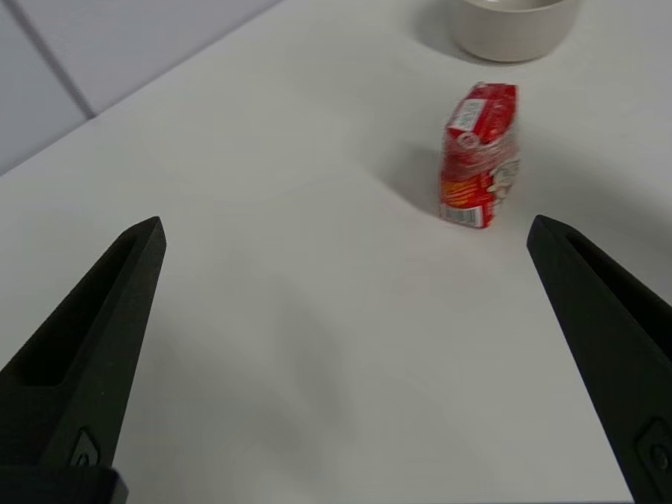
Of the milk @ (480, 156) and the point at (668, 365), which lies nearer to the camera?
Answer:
The point at (668, 365).
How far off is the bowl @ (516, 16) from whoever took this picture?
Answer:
0.385 m.
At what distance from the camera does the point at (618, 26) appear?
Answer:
0.429 m.
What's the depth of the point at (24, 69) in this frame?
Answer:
0.411 m.
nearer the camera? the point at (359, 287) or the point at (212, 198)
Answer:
The point at (359, 287).
